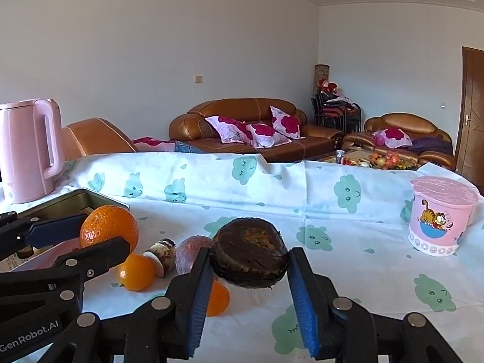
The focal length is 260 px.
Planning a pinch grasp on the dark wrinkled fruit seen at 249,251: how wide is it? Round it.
3 cm.
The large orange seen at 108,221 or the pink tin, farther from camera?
The pink tin.
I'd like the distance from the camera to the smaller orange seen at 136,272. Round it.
21 cm.
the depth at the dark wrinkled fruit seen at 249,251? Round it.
10 cm.
